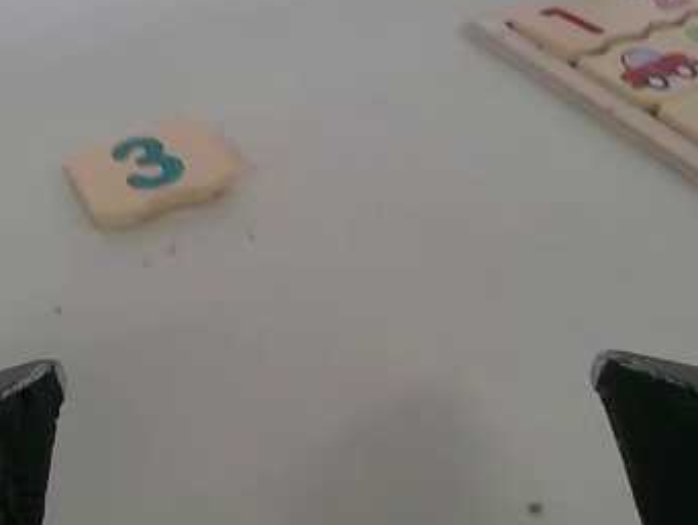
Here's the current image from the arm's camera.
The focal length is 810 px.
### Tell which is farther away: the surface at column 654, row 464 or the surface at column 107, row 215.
surface at column 107, row 215

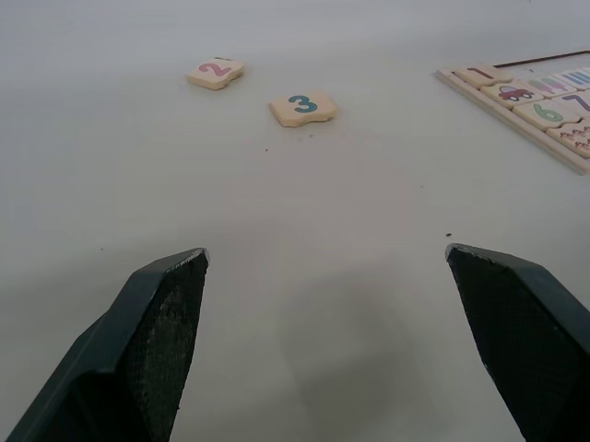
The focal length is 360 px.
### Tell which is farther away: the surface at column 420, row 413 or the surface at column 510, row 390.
surface at column 420, row 413

